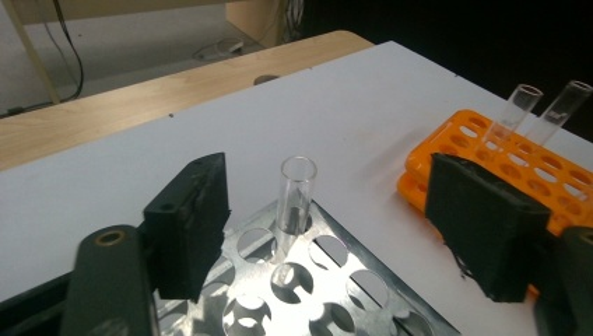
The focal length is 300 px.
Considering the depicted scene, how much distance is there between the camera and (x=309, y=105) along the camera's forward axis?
1.158ft

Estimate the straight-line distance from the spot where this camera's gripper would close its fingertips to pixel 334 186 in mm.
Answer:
163

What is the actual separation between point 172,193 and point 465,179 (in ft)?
0.250

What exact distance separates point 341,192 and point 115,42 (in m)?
1.922

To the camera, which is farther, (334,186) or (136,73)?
(136,73)

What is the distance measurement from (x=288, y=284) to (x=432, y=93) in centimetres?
37.2

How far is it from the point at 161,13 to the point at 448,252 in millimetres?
2369

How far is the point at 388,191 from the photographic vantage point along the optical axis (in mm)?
277

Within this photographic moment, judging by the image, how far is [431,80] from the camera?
0.436 m

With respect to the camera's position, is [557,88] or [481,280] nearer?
[481,280]

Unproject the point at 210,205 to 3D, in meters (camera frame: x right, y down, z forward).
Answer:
(-0.022, 0.010, 0.080)

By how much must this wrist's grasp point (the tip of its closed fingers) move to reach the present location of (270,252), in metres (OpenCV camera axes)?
(-0.021, 0.037, 0.027)

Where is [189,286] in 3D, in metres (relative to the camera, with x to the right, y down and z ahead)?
(-0.024, 0.027, 0.069)

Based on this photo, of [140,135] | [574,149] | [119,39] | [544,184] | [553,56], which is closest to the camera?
[544,184]

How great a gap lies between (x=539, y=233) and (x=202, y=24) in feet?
7.457

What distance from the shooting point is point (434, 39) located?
3.511 ft

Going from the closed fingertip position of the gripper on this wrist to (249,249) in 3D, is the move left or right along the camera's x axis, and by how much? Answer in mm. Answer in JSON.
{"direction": "left", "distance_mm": 31}

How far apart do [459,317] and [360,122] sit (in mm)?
210

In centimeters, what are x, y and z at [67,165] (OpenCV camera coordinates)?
(-18.7, -0.2, 24.7)

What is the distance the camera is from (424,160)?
0.783 feet

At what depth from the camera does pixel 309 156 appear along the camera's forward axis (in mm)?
295

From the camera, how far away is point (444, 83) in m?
0.436

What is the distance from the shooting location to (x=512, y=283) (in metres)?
0.071

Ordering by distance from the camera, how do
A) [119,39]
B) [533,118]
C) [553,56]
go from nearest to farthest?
[533,118] < [553,56] < [119,39]

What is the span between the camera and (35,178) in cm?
23.5

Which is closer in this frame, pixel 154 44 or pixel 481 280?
pixel 481 280

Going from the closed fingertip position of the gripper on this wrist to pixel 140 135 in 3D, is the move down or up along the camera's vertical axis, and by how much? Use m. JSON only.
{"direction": "up", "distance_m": 0.033}
